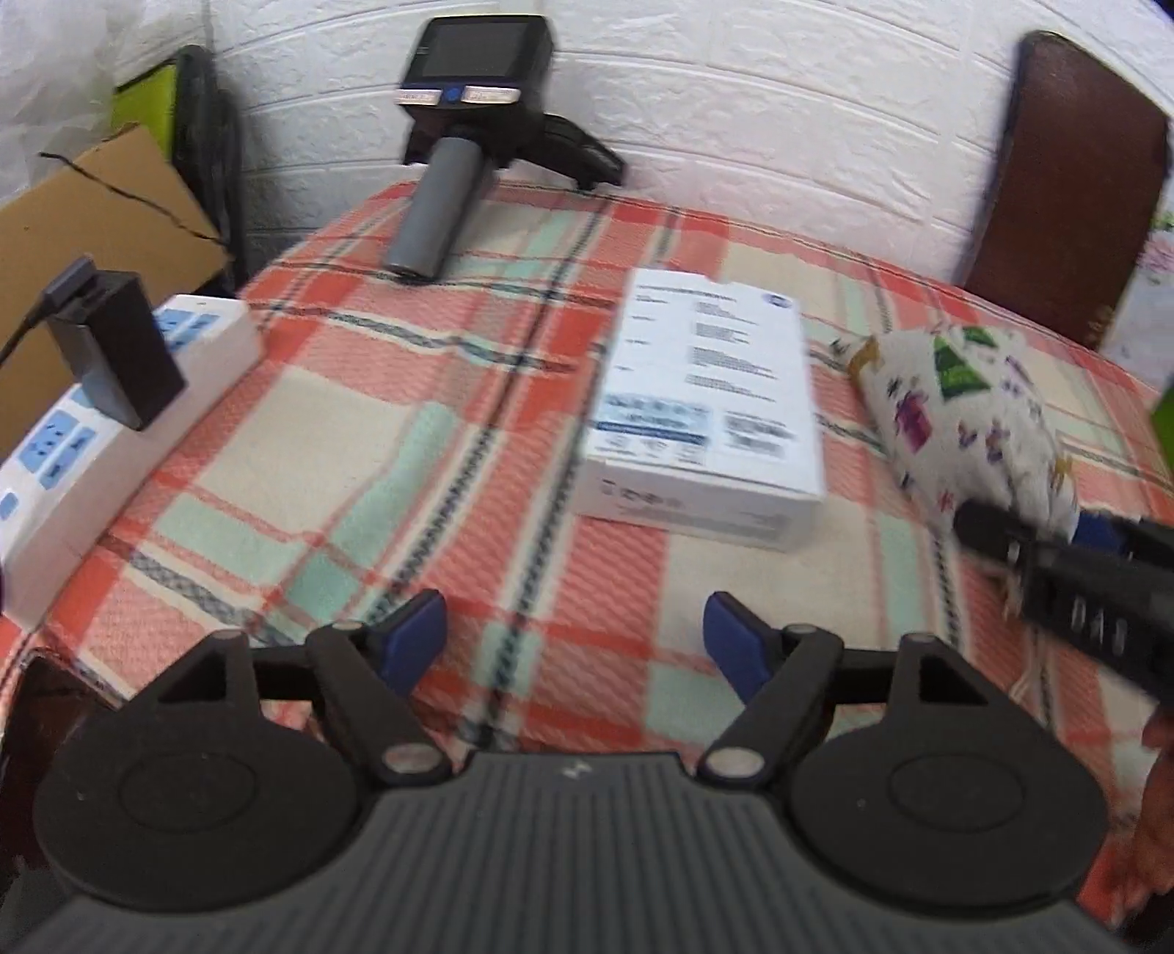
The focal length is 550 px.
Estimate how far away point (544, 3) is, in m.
0.29
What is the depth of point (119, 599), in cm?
14.3
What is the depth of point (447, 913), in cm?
3.8
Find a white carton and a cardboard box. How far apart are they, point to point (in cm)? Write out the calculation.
White carton: pixel (703, 439), depth ≈ 16.1 cm
Cardboard box: pixel (148, 243), depth ≈ 28.6 cm
Difference in the image plane ≈ 38.5 cm
Depth difference = 28.6 - 16.1 = 12.5 cm
Straight-line distance = sqrt(difference in the image plane^2 + depth difference^2) = sqrt(38.5^2 + 12.5^2) = 40.5 cm
